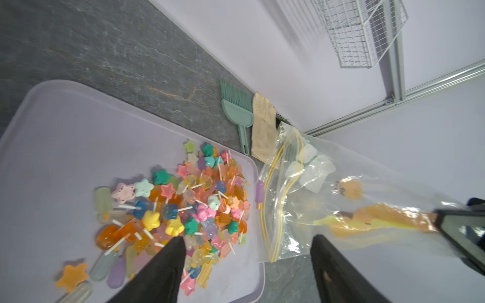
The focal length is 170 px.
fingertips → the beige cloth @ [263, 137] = 44 centimeters
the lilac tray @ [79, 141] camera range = 20 centimeters
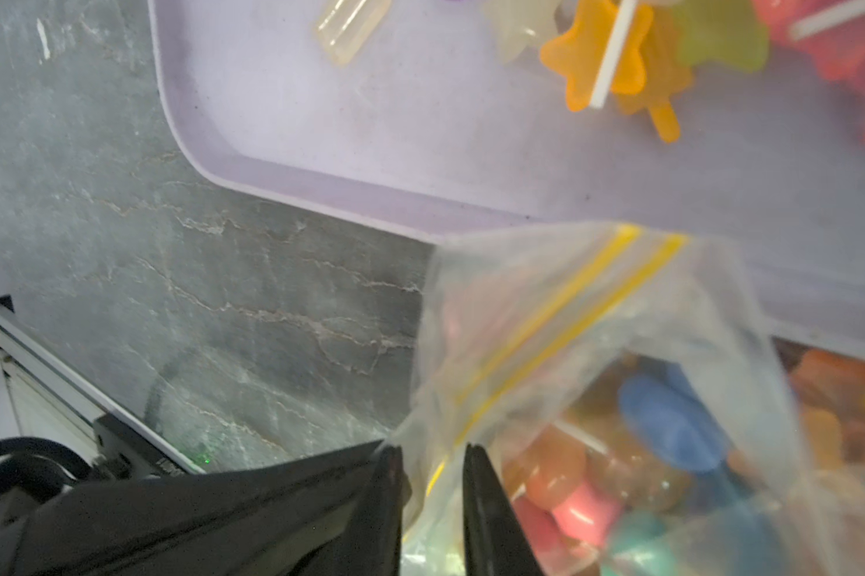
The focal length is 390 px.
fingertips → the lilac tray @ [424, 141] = 8 centimeters
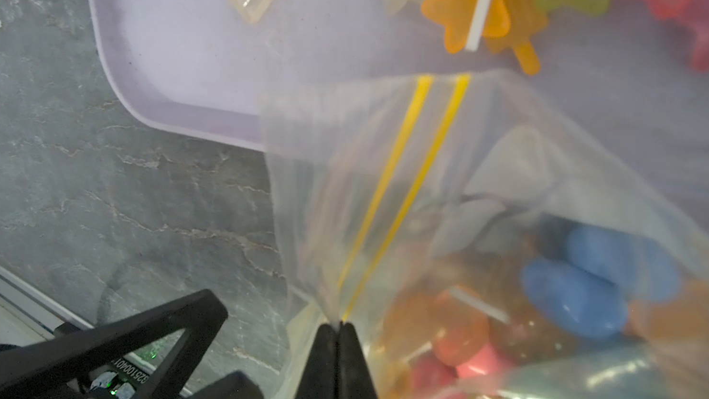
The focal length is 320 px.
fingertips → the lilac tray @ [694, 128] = 11 centimeters
